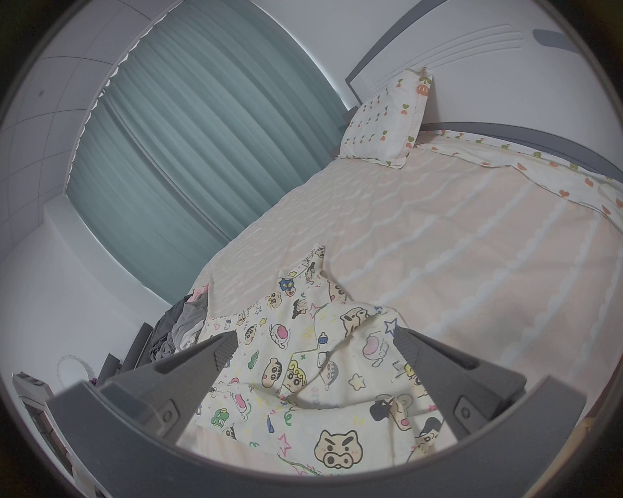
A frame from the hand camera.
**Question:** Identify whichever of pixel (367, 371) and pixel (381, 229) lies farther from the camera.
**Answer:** pixel (381, 229)

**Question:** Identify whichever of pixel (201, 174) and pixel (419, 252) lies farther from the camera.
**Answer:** pixel (201, 174)

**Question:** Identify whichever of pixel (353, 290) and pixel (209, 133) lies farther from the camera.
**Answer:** pixel (209, 133)

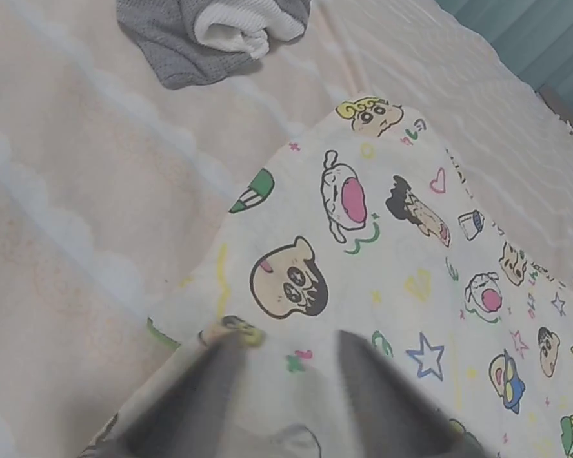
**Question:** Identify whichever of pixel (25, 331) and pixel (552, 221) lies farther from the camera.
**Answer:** pixel (552, 221)

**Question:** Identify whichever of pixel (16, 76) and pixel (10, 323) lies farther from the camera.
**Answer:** pixel (16, 76)

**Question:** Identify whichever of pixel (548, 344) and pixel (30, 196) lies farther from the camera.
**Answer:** pixel (548, 344)

